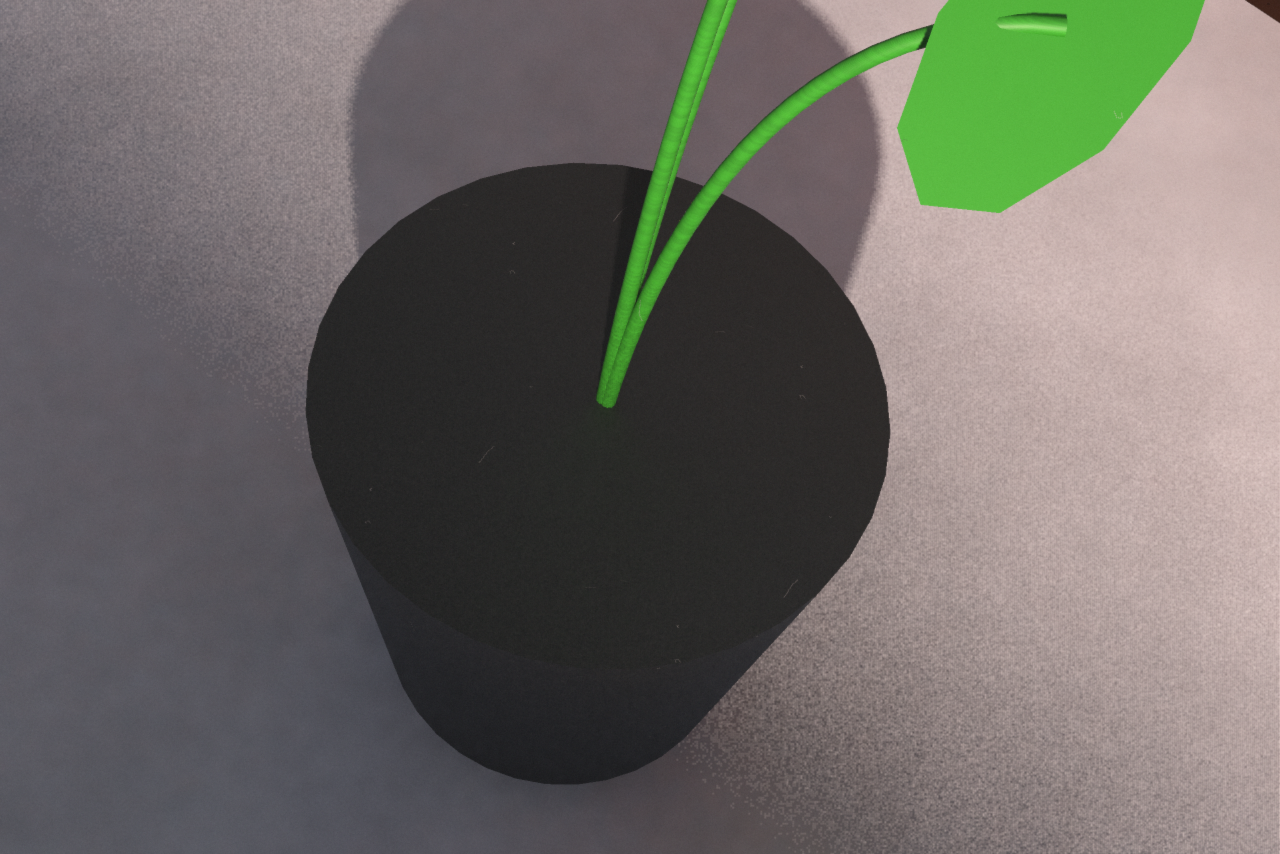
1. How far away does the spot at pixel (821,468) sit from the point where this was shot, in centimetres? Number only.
55.2
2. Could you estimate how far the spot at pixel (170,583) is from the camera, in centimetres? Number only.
65.9
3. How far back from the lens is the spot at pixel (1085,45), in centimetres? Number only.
42.6
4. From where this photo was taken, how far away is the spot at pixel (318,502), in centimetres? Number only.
67.7
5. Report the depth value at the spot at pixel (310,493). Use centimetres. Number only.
67.9
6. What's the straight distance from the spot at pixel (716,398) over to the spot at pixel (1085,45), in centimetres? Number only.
16.1
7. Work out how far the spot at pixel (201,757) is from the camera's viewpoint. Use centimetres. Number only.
63.4
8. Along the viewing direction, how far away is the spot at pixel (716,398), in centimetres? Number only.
55.9
